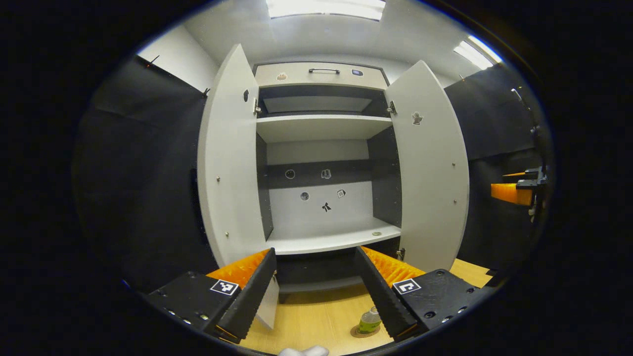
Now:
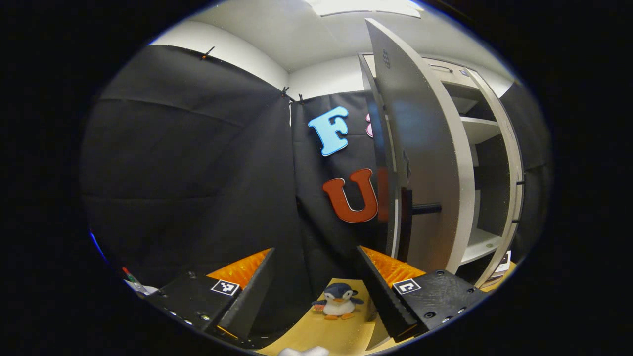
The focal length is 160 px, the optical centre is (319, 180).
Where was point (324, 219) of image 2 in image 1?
hidden
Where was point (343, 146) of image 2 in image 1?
hidden
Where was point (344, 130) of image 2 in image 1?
hidden
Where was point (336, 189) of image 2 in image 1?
hidden
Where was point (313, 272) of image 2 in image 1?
hidden
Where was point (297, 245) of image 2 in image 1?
hidden
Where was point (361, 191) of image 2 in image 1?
hidden
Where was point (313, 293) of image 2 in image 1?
hidden
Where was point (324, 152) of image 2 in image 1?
hidden
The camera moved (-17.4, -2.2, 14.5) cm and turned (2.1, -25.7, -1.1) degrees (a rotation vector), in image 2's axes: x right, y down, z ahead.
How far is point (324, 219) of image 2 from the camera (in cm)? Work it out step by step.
Match in image 1: hidden, so can't triangulate
Estimated depth ≈ 98.7 cm
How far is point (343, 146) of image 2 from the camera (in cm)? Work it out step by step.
Match in image 1: hidden, so can't triangulate
Estimated depth ≈ 93.9 cm
